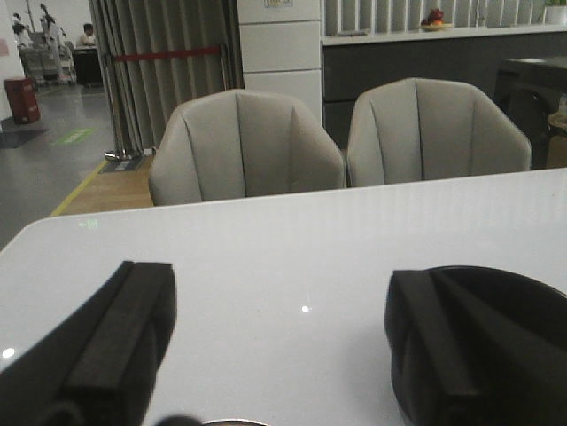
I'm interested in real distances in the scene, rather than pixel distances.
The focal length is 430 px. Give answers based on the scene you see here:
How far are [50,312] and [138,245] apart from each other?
182mm

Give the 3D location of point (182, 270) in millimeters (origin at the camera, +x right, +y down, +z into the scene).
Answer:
(-150, 114, 645)

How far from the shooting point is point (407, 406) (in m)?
0.088

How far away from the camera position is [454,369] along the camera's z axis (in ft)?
0.253

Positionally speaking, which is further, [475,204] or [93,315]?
[475,204]

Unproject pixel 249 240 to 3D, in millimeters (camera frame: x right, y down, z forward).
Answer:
(-58, 79, 722)

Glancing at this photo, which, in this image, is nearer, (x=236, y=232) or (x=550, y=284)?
(x=550, y=284)

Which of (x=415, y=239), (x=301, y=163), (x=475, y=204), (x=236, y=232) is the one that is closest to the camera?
(x=415, y=239)

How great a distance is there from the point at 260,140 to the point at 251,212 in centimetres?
37.6

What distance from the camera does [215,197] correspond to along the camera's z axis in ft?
3.767

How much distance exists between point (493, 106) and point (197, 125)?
30.77 inches

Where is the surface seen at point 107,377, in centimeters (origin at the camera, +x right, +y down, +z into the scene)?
(-2.9, 3.0, 7.1)

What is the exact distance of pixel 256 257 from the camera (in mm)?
668

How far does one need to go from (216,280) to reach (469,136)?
871mm

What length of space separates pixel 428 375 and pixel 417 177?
1.201 meters

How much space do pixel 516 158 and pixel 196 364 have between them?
982 mm

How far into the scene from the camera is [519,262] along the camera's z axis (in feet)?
2.050

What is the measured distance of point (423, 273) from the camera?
105 millimetres

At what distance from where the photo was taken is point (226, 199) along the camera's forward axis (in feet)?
3.814

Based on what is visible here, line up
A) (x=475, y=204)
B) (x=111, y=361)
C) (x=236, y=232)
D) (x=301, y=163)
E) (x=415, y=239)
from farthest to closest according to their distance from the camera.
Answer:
(x=301, y=163) → (x=475, y=204) → (x=236, y=232) → (x=415, y=239) → (x=111, y=361)

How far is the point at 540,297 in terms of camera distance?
409 millimetres

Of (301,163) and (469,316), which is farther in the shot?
(301,163)

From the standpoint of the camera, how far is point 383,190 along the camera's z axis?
0.901 meters
